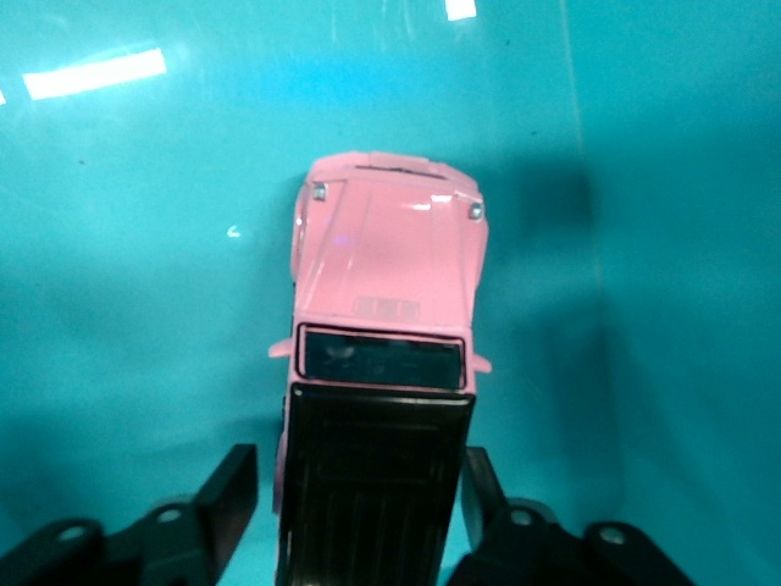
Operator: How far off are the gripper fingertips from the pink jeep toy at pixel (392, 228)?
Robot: 90 millimeters, roughly.
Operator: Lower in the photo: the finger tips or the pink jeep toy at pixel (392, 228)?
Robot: In the photo, the finger tips appear lower than the pink jeep toy at pixel (392, 228).
